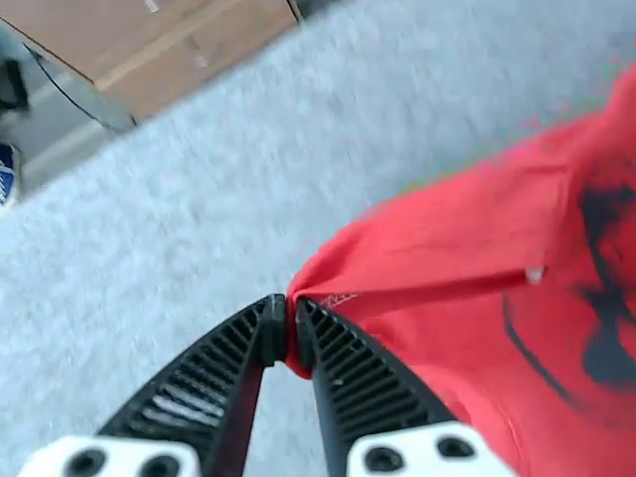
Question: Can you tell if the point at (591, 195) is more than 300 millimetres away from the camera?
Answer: No

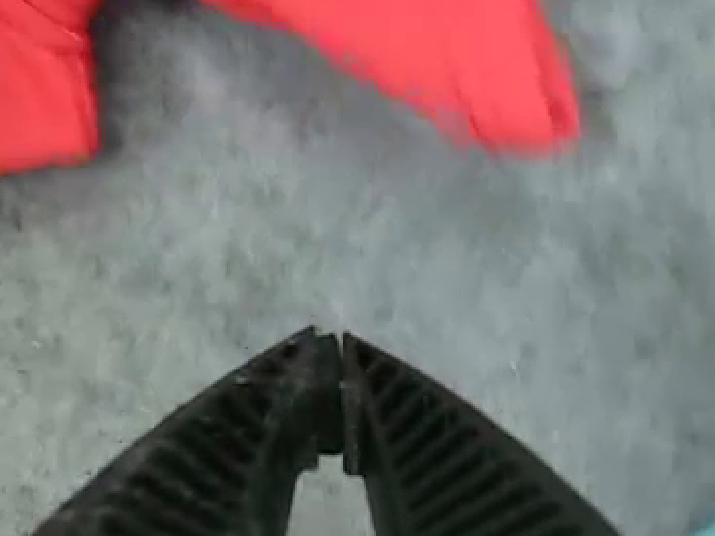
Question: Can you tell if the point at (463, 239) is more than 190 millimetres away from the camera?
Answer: Yes

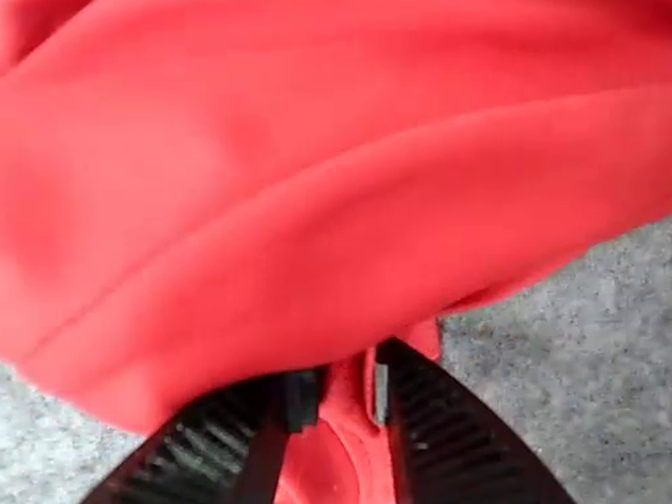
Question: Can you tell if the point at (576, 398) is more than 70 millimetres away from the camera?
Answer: Yes

